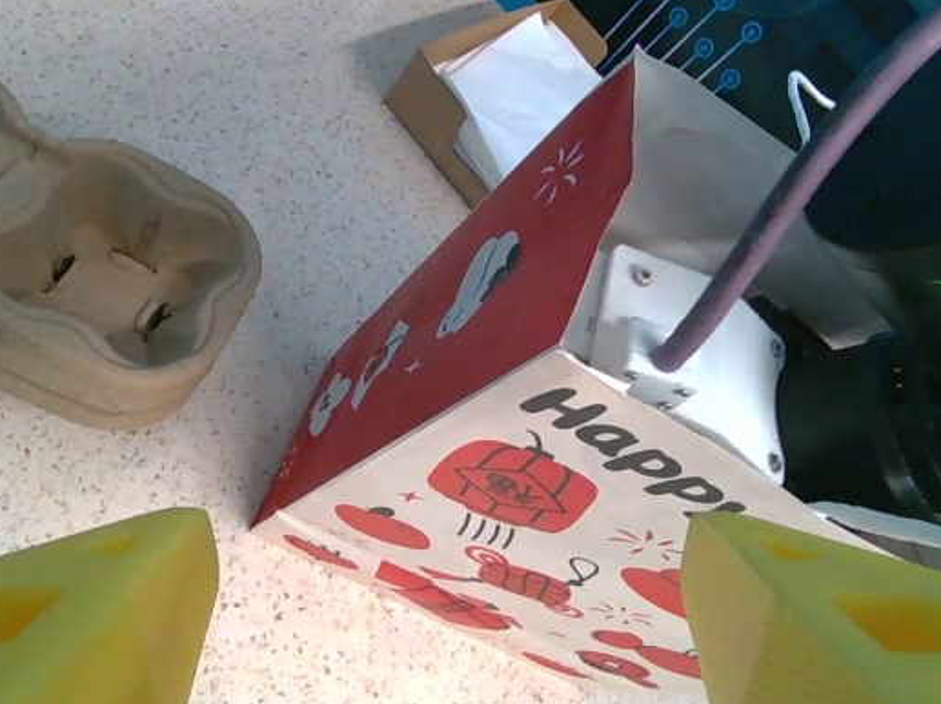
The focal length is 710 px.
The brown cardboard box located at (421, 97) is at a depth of 50.7 cm.
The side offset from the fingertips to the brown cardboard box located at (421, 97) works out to 2.2 cm to the left.
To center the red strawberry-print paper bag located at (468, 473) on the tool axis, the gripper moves 0.6 cm to the right and 7.1 cm down.
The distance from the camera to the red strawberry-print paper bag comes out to 20.9 cm.
